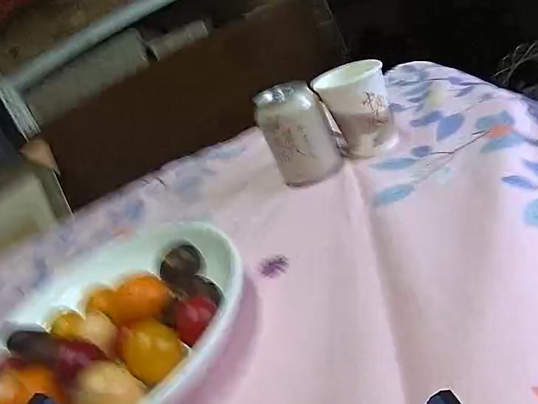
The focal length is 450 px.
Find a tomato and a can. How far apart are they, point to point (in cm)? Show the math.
Tomato: at (195, 313), depth ≈ 27.4 cm
Can: at (288, 113), depth ≈ 40.2 cm
Gap in the image plane ≈ 18.5 cm
Depth gap = 40.2 - 27.4 = 12.8 cm
Straight-line distance = √(gap in the image plane² + depth gap²) = √(18.5² + 12.8²) = 22.5 cm
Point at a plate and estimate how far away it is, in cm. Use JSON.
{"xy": [35, 310], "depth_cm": 40.4}
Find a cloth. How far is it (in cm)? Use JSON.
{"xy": [514, 263], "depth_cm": 22.1}
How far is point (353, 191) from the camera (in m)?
0.388
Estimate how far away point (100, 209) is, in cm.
64.7
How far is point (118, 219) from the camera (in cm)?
58.0
